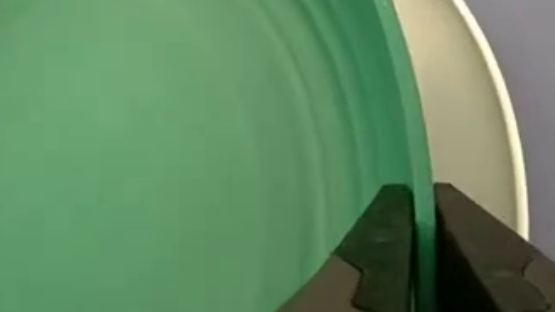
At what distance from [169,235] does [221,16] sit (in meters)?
0.060

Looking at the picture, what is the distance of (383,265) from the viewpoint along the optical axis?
0.233ft

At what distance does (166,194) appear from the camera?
15.4 centimetres

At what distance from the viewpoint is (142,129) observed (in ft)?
0.527

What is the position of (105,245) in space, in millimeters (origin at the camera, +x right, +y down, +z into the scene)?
(-46, 24, 160)

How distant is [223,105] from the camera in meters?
0.149

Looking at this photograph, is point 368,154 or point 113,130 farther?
point 113,130

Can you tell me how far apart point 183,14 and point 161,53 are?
0.041 feet

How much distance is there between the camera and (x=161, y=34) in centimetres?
15.9

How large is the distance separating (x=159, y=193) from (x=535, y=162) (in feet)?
0.364

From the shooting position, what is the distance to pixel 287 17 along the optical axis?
13.9cm

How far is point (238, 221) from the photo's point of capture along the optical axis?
14.3cm

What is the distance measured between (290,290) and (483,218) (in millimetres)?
62

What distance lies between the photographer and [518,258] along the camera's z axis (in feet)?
0.230

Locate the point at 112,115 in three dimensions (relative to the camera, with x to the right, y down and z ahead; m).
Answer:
(-0.046, -0.012, 0.166)

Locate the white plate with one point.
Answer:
(478, 98)

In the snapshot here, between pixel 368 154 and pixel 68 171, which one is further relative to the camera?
pixel 68 171

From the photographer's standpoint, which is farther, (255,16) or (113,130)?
(113,130)
